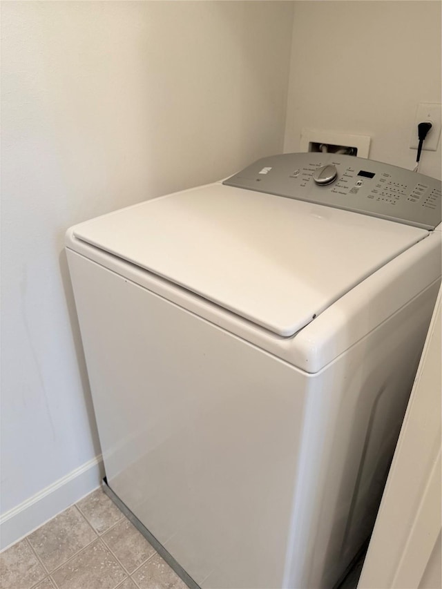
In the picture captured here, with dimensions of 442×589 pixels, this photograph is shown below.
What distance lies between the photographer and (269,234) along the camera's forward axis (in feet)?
2.66

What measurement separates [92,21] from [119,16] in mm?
62

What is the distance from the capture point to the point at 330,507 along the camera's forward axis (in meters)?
0.79

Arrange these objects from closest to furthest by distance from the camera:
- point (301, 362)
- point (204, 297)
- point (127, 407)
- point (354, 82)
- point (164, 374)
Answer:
point (301, 362), point (204, 297), point (164, 374), point (127, 407), point (354, 82)

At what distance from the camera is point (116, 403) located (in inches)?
40.0

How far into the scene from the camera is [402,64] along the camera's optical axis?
3.46 feet

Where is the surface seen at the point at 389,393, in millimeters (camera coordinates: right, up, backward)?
(315, -186, -814)

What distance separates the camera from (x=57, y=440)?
1174mm

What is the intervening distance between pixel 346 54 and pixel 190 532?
124 centimetres

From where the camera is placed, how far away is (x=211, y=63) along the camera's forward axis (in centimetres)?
110

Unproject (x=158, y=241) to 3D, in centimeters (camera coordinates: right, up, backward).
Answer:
(-12, 10, -81)

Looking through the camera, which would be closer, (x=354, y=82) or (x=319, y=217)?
(x=319, y=217)

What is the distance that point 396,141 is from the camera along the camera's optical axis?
112cm

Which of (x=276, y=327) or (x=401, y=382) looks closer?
(x=276, y=327)

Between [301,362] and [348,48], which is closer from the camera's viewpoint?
[301,362]

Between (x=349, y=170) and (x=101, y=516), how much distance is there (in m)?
1.14

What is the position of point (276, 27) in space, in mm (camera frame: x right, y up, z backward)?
(153, 734, -1200)

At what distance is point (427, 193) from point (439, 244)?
0.19 m

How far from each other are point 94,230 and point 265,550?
2.24 ft

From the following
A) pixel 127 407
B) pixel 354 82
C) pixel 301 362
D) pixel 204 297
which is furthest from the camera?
pixel 354 82

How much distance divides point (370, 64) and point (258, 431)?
965 millimetres

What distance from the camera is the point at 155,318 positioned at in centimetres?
76

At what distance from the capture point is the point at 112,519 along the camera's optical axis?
48.6 inches
